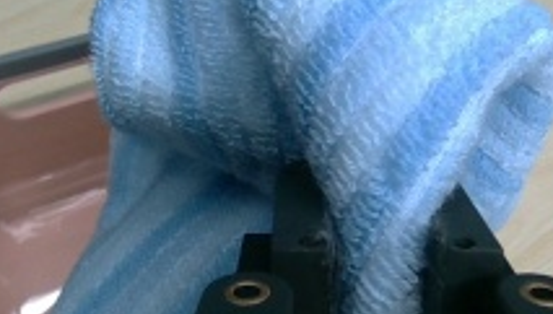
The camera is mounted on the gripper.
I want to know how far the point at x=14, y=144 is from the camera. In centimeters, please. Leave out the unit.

28.1

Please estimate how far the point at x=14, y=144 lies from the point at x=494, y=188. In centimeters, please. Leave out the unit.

23.8

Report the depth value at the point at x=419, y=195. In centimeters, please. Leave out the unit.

8.3

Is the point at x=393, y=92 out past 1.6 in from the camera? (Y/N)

Y

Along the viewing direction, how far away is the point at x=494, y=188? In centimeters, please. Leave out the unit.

11.9

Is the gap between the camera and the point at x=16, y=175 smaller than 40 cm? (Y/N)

Y

